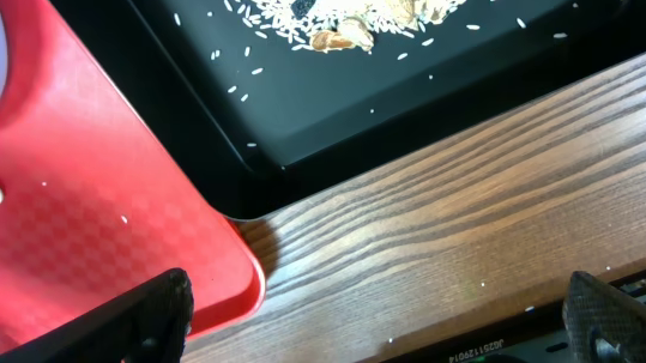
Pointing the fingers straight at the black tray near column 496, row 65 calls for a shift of 67 mm to the right and 22 mm up.
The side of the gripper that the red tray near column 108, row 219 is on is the left.
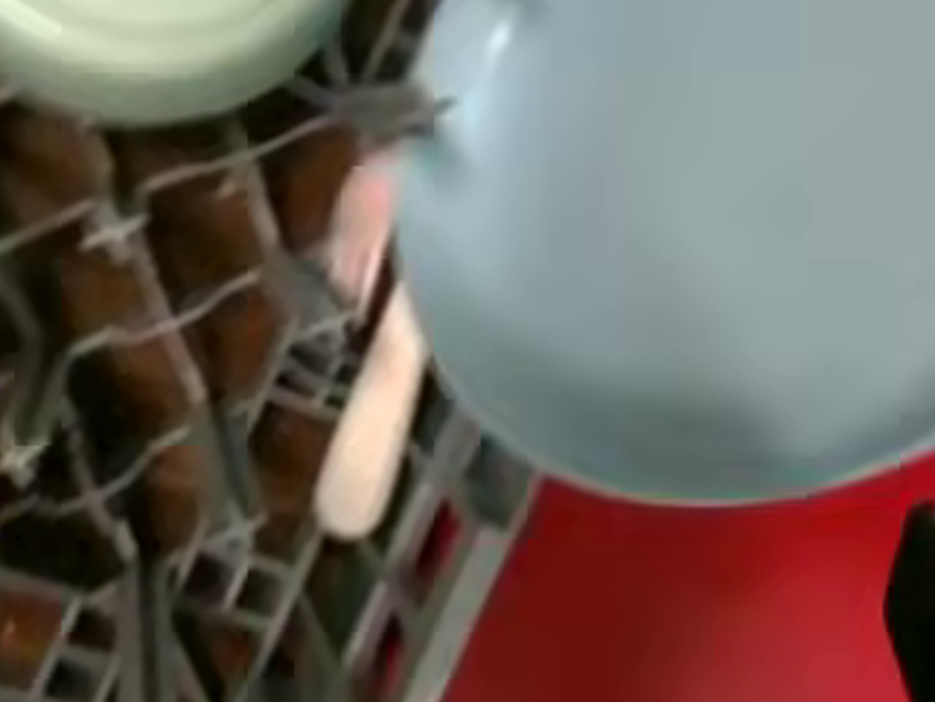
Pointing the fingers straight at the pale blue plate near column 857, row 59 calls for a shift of 90 mm to the right and 16 mm up.
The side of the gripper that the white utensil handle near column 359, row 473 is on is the left.
